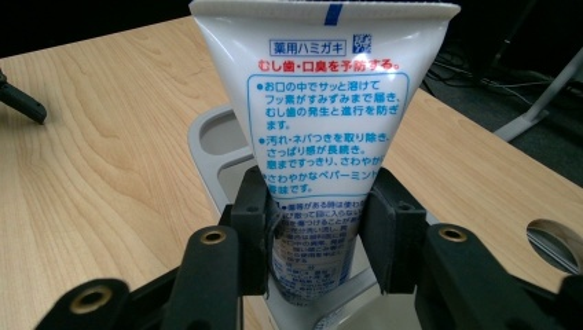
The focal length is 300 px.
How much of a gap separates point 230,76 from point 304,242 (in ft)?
0.16

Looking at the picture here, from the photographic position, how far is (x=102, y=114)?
0.32 m

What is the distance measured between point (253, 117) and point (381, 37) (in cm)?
3.5

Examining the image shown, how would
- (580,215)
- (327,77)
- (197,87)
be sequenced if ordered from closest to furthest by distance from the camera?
(327,77) < (580,215) < (197,87)

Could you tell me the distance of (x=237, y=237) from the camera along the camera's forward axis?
68 mm

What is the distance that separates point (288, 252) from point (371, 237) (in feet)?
0.08

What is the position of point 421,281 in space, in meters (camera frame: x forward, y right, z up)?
(0.073, 0.032, -0.029)

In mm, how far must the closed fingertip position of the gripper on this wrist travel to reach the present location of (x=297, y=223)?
31

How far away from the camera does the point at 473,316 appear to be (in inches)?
1.90

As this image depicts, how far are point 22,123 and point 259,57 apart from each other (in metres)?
0.36

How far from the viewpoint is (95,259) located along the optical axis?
0.721 feet

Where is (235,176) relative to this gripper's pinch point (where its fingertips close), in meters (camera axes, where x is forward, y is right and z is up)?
(0.032, -0.035, 0.001)

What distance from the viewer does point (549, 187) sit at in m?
0.29

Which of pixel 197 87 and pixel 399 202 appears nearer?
pixel 399 202

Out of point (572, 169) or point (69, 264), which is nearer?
point (69, 264)

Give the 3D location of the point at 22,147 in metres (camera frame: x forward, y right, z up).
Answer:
(0.286, -0.258, 0.016)

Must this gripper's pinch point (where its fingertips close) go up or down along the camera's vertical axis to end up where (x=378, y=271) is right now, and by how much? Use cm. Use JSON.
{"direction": "down", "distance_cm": 2.2}

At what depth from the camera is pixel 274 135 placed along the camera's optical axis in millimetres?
76

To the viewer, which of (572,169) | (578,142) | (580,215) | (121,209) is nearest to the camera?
(121,209)

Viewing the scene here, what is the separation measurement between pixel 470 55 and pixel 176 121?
1900 millimetres

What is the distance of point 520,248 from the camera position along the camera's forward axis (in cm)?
24.7

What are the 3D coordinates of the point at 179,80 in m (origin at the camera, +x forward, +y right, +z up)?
(0.370, -0.138, 0.105)

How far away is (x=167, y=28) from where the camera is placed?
455 millimetres

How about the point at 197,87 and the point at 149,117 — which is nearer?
the point at 149,117

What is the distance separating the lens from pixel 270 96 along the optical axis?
73 millimetres

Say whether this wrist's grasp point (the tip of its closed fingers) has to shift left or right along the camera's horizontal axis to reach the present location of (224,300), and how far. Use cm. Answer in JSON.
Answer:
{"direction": "left", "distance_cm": 2.0}
